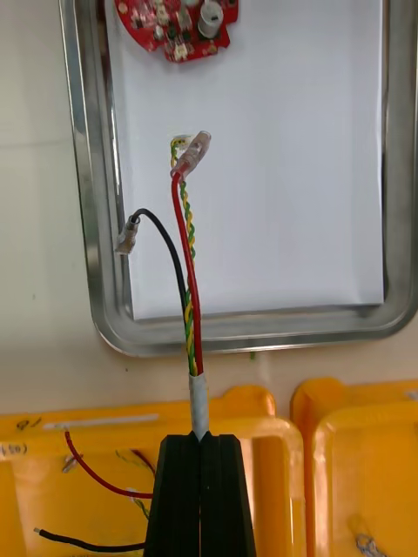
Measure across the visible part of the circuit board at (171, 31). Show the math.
True span ~ 7.3 cm
Endpoints: (128, 31), (227, 31)
Span in the image = 227 - 128 = 99 px
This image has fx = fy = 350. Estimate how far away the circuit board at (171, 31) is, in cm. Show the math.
Depth = focal length * true span / span in the image = 350 * 7.3 / 99 = 25.8 cm
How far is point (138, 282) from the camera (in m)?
0.286
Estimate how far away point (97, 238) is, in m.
0.252
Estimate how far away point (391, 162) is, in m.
0.272
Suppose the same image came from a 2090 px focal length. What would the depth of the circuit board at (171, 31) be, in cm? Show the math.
Depth = focal length * true span / span in the image = 2090 * 7.3 / 99 = 154.1 cm
